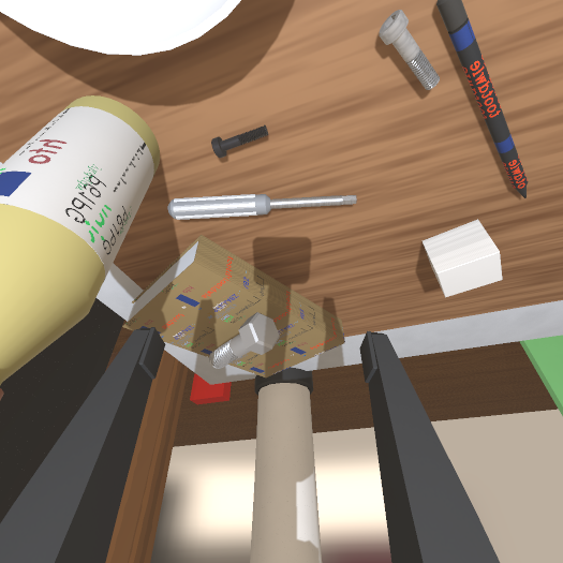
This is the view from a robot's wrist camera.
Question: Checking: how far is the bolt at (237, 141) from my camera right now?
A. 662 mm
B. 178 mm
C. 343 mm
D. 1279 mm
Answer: B

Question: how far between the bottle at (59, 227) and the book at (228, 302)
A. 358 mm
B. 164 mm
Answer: B

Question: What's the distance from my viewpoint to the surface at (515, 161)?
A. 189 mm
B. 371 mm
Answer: A

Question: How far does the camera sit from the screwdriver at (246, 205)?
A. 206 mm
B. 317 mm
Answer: A

